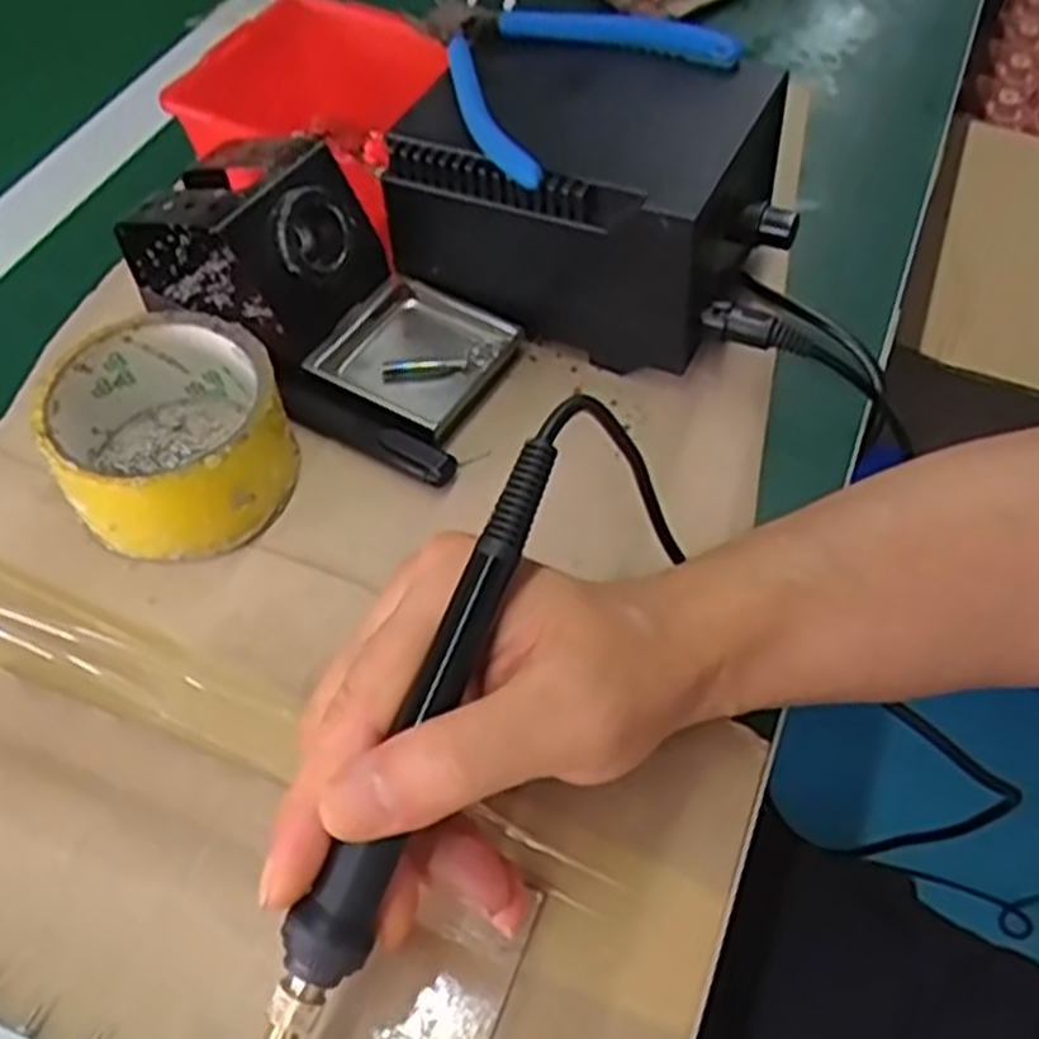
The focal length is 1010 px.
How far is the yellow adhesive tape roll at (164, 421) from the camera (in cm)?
38.5
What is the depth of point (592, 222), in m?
0.391
